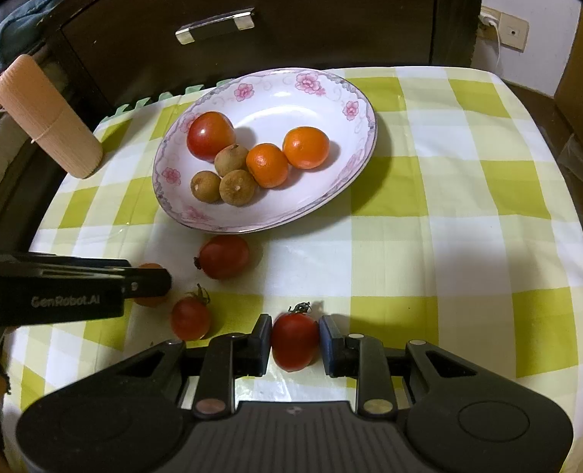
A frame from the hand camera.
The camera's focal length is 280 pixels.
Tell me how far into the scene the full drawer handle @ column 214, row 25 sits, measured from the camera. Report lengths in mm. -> 229 millimeters.
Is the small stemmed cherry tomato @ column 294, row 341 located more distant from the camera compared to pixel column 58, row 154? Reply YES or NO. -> NO.
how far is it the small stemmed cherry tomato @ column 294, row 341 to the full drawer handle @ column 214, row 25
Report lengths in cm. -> 30.1 centimeters.
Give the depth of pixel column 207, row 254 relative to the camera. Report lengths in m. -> 0.180 meters.
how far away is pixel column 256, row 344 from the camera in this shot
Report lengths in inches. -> 3.9 inches.
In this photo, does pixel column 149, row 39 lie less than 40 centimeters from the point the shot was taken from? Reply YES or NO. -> YES.
